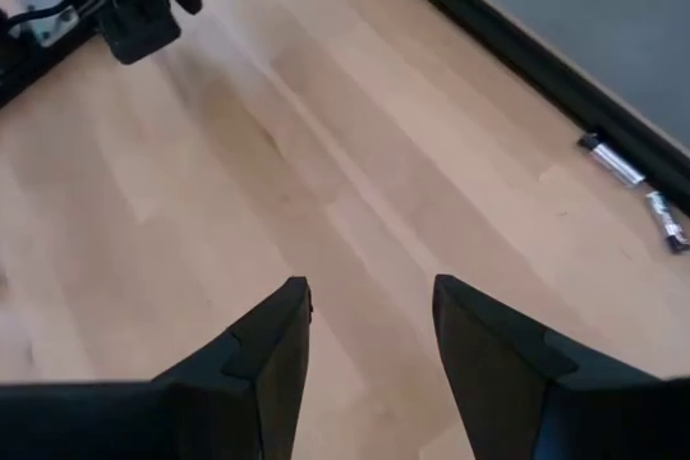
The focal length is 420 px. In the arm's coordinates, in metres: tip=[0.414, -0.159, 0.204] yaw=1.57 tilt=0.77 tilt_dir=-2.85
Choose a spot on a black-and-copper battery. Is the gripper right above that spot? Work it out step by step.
Black-and-copper battery: at (680, 244)
Where the gripper would land: (426, 353)
Gap right in the image ≈ 0.168 m
Gap up in the image ≈ 0.065 m
Image right, in the arm's axes = (cos(yaw), sin(yaw)) = (cos(1.57), sin(1.57)) = (0.001, 1.000)
Image up, in the arm's axes = (-sin(yaw), cos(yaw)) = (-1.000, 0.001)
Move = gap right · image right + gap up · image up = 0.168 · (0.001, 1.000) + 0.065 · (-1.000, 0.001) = (-0.065, 0.168) m
New position = tip + move = (0.414, -0.159) + (-0.065, 0.168) = (0.349, 0.009) m
Length of the move = √((-0.065)² + 0.168²) = 0.180 m
Lined up (within 0.02 m)? 0.180 ≥ 0.02, so no
